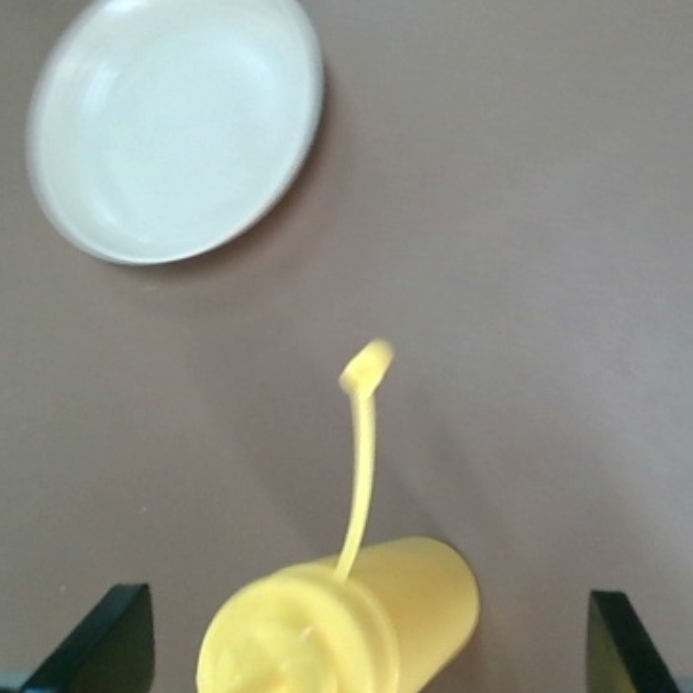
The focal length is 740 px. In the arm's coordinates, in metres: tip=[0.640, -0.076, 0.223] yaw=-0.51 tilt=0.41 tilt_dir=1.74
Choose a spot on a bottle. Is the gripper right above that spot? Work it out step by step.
Bottle: pixel (335, 653)
Where the gripper would land: (519, 538)
Error right in the image ≈ -0.032 m
Error up in the image ≈ -0.023 m
Image right, in the arm's axes = (cos(yaw), sin(yaw)) = (cos(-0.51), sin(-0.51)) = (0.873, -0.488)
Image up, in the arm's axes = (-sin(yaw), cos(yaw)) = (0.488, 0.873)
Move = error right × image right + error up × image up = -0.032 × (0.873, -0.488) + (-0.023) × (0.488, 0.873) = (-0.039, -0.004) m
New position = tip + move = (0.640, -0.076) + (-0.039, -0.004) = (0.601, -0.080) m
Length of the move = √((-0.039)² + (-0.004)²) = 0.039 m
Lined up (within 0.02 m)? 0.039 ≥ 0.02, so no
